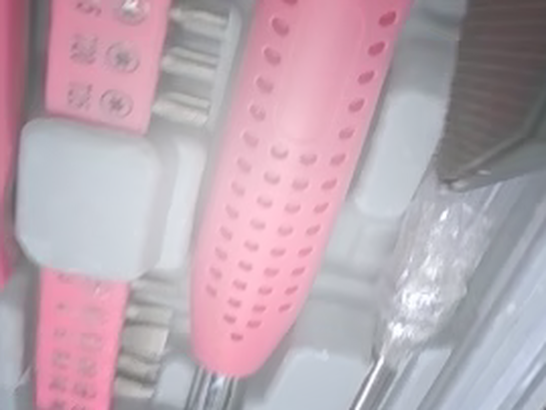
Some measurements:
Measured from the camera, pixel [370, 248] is 0.139 m away.
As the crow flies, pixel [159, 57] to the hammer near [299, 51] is 0.020 m.
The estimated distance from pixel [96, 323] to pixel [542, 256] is 0.079 m.
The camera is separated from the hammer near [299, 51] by 0.108 m.
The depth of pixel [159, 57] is 0.113 m.
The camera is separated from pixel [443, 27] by 0.116 m.
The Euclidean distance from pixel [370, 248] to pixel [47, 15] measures 0.065 m.
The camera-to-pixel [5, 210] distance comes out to 0.135 m.
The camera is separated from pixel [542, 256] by 0.127 m.
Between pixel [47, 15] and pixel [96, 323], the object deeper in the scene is pixel [96, 323].
